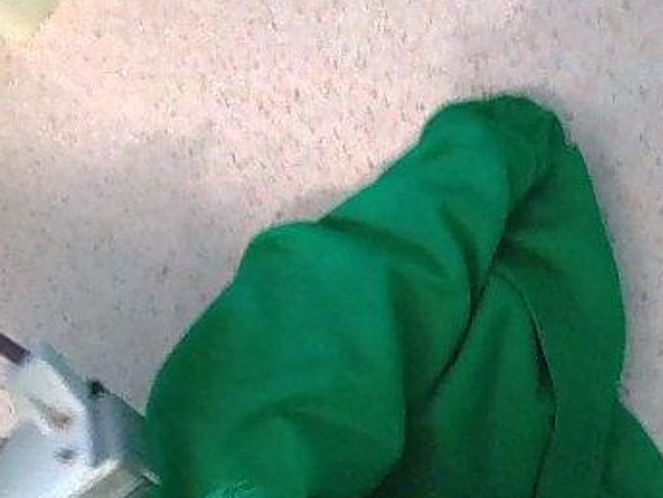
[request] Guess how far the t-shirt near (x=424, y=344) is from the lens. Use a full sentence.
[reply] The z-distance from the camera to the t-shirt near (x=424, y=344) is 338 millimeters.
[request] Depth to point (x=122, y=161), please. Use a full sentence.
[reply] Seen from the camera, point (x=122, y=161) lies at a depth of 533 millimeters.
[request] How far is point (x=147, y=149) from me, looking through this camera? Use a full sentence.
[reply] The photo places point (x=147, y=149) at a depth of 525 millimeters.
